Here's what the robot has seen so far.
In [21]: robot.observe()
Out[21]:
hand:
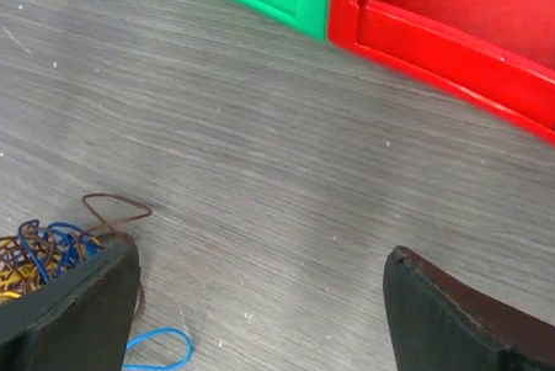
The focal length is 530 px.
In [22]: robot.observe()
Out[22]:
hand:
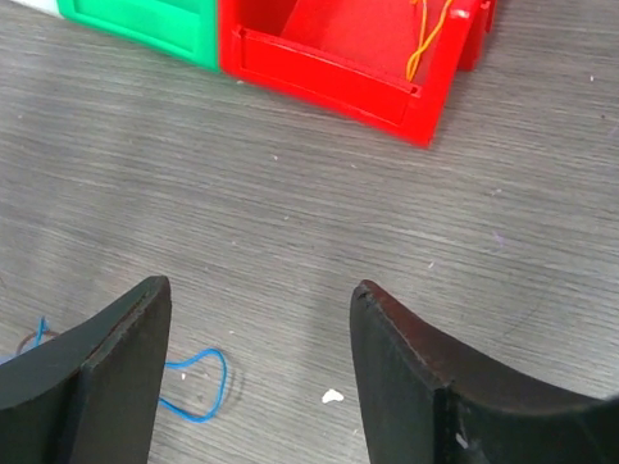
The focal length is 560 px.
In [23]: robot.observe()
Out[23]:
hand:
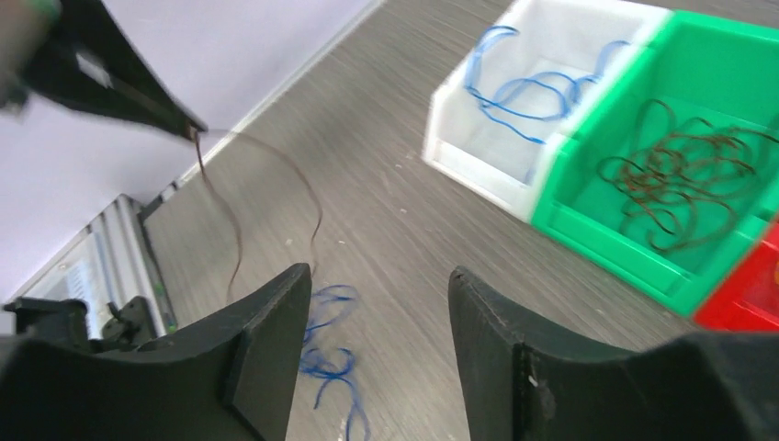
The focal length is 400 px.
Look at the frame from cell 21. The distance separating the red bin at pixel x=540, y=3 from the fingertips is 182 mm.
